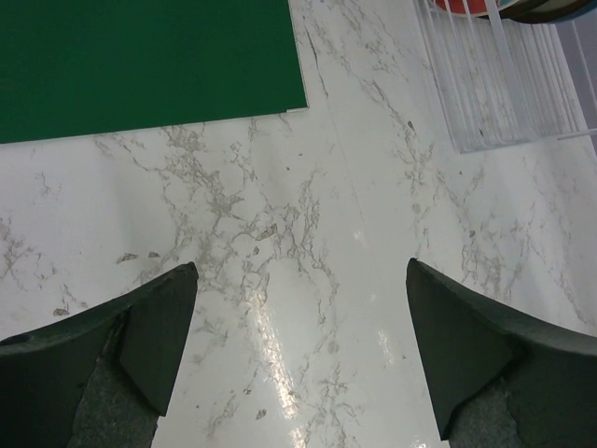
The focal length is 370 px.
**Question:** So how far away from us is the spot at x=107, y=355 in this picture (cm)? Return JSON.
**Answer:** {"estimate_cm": 8.3}

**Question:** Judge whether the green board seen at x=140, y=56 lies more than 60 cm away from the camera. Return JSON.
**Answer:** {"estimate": false}

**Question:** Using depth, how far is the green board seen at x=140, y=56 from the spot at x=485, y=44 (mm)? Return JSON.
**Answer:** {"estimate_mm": 498}

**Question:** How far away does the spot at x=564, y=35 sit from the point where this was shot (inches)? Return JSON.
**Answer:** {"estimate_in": 25.7}

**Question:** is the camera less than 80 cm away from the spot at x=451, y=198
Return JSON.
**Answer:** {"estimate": true}

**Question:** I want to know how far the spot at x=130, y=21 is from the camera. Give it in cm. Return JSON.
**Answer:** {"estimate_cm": 31.3}

